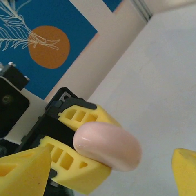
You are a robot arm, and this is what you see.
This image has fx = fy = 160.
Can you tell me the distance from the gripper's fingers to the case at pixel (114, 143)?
0.007 meters
